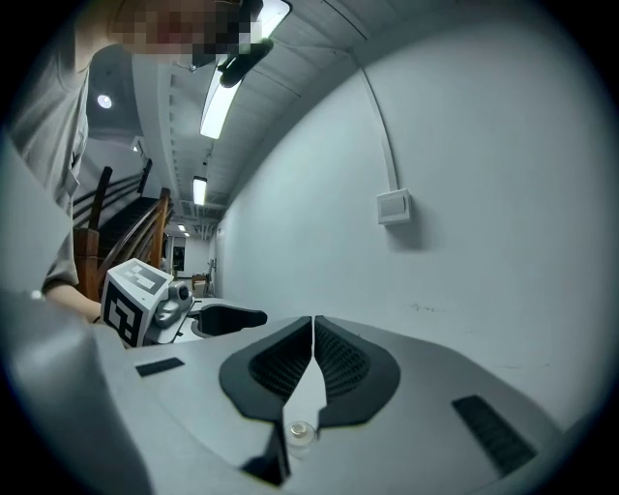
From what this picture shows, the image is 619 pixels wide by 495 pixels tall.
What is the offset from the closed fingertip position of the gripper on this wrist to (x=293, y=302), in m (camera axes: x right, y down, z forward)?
(-0.083, 0.228, 0.598)

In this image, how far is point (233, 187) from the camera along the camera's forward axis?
8.166 feet

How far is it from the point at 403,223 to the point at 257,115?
1.61 m

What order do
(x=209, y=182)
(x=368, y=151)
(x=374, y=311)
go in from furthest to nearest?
(x=209, y=182) → (x=368, y=151) → (x=374, y=311)

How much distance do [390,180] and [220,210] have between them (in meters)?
3.87

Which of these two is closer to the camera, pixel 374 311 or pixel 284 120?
pixel 374 311

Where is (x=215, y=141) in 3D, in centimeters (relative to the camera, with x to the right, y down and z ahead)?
(-115.4, -125.6, 134.4)

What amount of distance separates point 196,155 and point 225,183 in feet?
2.71

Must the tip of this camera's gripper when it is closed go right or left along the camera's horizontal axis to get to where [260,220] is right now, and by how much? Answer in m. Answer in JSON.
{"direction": "left", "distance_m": 0.402}

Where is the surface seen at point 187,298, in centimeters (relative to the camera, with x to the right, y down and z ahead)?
(-16.0, 6.7, 14.9)

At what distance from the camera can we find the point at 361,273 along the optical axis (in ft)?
1.42

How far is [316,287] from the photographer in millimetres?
585

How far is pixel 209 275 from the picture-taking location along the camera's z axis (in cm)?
322.7

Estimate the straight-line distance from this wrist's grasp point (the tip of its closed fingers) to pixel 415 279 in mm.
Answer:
335

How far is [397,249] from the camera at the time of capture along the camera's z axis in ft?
1.17

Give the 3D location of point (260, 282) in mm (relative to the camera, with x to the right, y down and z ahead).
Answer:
(-383, 277, 1054)

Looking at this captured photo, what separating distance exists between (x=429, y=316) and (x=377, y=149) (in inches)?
19.99

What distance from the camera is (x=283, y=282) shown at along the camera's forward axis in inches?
31.11

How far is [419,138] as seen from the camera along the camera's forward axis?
11.77 inches

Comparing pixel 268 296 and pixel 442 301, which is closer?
pixel 442 301

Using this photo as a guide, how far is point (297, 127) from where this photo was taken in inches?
32.95

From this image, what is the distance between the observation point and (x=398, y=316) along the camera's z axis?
1.086 feet

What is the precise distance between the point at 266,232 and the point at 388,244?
2.782ft

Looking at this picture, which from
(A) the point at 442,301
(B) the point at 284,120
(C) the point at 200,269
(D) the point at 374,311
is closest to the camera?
(A) the point at 442,301

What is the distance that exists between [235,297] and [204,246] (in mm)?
3748

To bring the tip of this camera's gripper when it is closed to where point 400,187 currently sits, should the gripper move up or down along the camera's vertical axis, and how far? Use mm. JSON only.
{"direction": "up", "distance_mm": 216}

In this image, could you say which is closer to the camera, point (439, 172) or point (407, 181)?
point (439, 172)
